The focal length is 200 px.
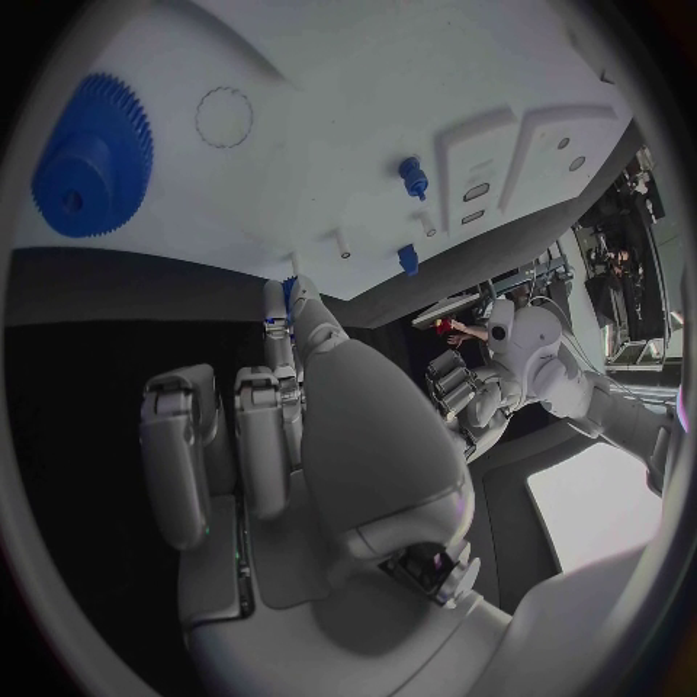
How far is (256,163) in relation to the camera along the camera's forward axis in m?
0.070

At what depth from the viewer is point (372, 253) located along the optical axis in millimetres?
190

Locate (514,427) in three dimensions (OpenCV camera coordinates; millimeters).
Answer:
(2560, 949, 2162)

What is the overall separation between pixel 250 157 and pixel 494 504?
2.493m

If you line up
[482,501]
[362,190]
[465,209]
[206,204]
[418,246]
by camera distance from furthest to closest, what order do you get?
[482,501]
[418,246]
[465,209]
[362,190]
[206,204]

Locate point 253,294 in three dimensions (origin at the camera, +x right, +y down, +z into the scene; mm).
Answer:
(-98, -47, 195)

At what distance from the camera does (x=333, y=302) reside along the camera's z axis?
1.026 feet

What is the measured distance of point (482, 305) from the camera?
131.1 cm

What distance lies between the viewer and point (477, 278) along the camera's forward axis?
0.435 m

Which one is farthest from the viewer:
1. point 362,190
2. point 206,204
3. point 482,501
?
point 482,501

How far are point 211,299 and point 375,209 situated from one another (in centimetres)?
16.9

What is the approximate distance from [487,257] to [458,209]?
0.258 meters

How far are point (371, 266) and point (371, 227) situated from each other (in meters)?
0.072

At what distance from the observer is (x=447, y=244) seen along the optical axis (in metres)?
0.213

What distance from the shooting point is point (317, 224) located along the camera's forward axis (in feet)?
0.416

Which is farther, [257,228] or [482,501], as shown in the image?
[482,501]

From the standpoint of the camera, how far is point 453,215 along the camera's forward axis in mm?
142

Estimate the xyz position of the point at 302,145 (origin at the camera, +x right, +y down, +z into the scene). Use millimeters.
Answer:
(-19, -75, 70)

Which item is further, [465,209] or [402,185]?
[465,209]

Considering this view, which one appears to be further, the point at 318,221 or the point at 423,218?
the point at 423,218

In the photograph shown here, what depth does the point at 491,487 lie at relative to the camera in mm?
1650

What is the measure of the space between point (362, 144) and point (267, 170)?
0.048 m

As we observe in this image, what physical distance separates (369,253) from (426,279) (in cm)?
20.0
